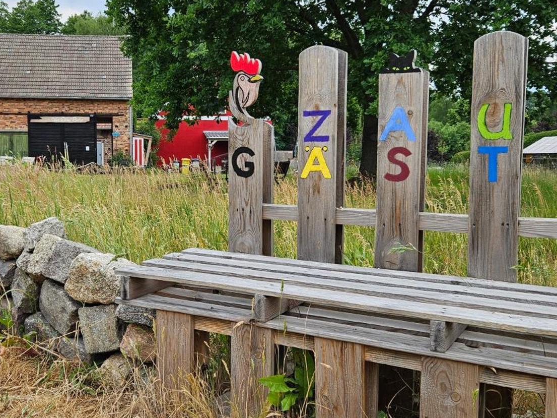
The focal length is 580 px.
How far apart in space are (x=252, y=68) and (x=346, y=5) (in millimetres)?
9005

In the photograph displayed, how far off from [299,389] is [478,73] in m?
1.60

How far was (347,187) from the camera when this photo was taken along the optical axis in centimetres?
825

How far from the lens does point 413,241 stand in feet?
9.26

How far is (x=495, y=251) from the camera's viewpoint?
105 inches

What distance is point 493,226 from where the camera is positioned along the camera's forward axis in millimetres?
2657

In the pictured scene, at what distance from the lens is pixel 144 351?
286 centimetres

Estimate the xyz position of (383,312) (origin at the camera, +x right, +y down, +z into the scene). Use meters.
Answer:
(0.40, 0.40, 2.31)

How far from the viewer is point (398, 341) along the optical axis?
85.2 inches

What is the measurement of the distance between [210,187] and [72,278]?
260cm

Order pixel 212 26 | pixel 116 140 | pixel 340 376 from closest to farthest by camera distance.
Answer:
pixel 340 376 < pixel 212 26 < pixel 116 140

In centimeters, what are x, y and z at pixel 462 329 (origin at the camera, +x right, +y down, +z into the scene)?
(67, 44, 223)

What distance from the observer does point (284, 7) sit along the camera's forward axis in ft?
32.4

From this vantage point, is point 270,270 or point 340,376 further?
point 270,270

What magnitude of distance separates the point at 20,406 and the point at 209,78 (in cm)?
907

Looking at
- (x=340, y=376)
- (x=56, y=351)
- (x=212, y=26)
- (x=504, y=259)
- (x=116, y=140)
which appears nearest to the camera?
(x=340, y=376)

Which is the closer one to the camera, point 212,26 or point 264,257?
point 264,257

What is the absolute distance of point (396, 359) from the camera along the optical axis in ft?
7.12

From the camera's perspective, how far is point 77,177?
5877mm

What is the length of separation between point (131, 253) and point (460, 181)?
619 centimetres

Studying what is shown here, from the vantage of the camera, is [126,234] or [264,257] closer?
[264,257]

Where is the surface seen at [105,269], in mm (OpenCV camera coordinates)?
(-913, 314, 2982)

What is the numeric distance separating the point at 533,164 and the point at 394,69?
1771 centimetres
